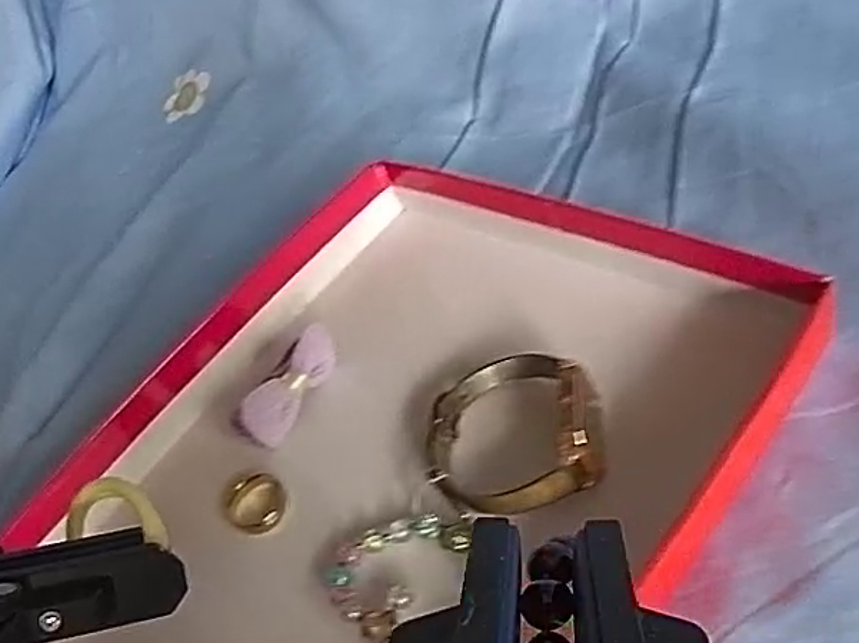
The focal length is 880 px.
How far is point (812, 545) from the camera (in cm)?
22.8
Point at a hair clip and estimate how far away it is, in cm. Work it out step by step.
Location: (267, 416)
Opposite edges: (248, 436), (332, 342)
Size in pixels = √((332 − 248)² + (436 − 342)²) = 126 px
Actual size ≈ 4.7 cm
Depth = focal length × actual size / size in pixels = 880 × 4.7 / 126 = 32.8 cm
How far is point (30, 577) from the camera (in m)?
0.176
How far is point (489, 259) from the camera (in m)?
0.349
